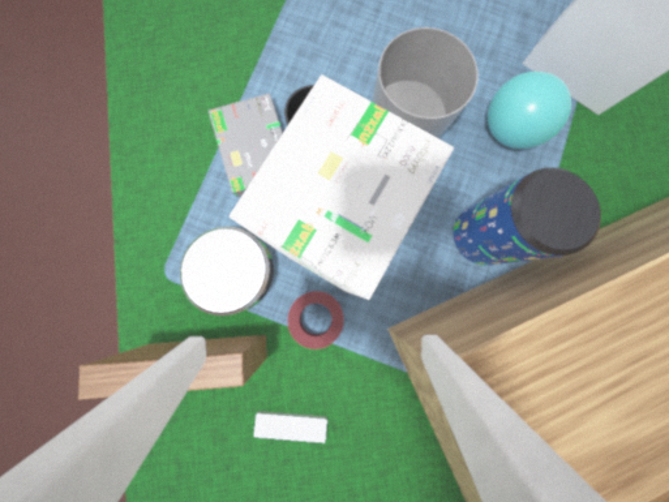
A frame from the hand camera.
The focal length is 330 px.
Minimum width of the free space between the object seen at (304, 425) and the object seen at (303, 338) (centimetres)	7
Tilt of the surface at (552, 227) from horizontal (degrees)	0
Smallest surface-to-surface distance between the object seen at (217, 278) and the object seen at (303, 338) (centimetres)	3
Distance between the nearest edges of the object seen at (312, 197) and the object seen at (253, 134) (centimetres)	4
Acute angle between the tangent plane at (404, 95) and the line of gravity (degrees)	90
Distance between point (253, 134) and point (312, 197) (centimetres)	24
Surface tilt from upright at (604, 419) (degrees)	90
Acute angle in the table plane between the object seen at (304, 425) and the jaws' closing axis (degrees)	5
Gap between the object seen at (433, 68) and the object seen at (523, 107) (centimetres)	3
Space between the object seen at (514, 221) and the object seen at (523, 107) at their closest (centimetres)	6
